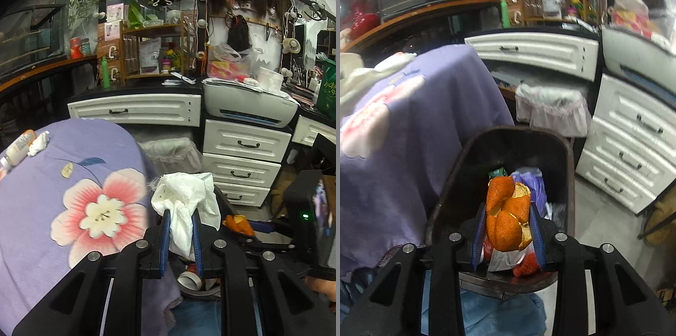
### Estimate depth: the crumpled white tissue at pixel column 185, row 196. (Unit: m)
0.115

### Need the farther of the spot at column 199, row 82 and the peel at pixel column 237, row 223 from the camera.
spot at column 199, row 82

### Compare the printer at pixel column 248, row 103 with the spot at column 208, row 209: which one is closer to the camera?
spot at column 208, row 209

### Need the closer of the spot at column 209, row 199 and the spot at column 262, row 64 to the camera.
spot at column 209, row 199

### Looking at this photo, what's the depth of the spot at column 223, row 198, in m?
0.398

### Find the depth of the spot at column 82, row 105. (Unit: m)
0.757

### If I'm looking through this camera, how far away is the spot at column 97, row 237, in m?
0.156

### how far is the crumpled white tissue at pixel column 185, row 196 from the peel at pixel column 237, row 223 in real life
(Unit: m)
0.164

